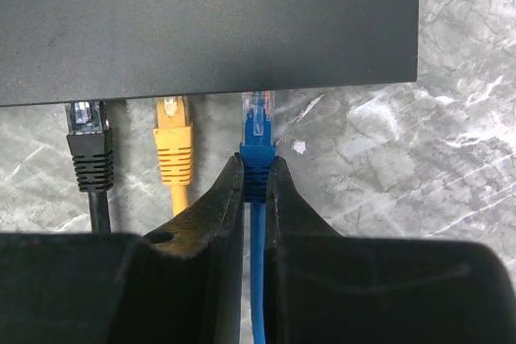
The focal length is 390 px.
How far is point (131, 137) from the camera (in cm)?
15.1
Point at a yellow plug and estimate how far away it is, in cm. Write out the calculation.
Location: (173, 131)
Edges: (158, 156), (192, 155)
Apparent span = sqrt((192 - 158)**2 + (156 - 155)**2) = 34 px
True span ~ 1.2 cm
Depth = focal length * true span / apparent span = 390 * 1.2 / 34 = 13.8 cm
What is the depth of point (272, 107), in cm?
14.2
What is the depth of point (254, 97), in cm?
13.7
